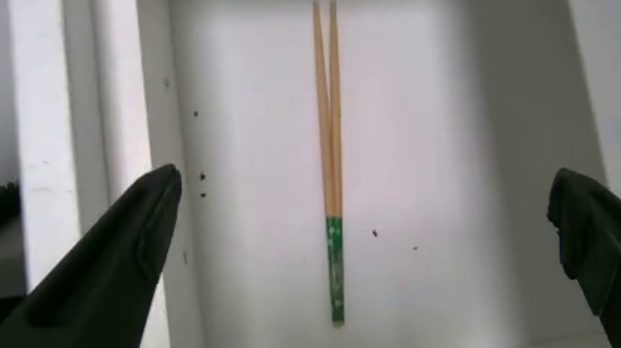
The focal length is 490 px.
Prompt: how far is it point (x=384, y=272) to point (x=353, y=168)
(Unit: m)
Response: Roughly 0.076 m.

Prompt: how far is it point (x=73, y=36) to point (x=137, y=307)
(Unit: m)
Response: Roughly 0.120 m.

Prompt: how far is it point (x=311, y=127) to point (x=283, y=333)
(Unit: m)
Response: Roughly 0.145 m.

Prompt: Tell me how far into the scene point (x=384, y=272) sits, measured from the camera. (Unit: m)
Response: It's roughly 0.331 m from the lens.

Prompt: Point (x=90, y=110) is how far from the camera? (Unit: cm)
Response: 17.8 cm, roughly.

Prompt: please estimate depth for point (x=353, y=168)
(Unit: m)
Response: Its depth is about 0.343 m.

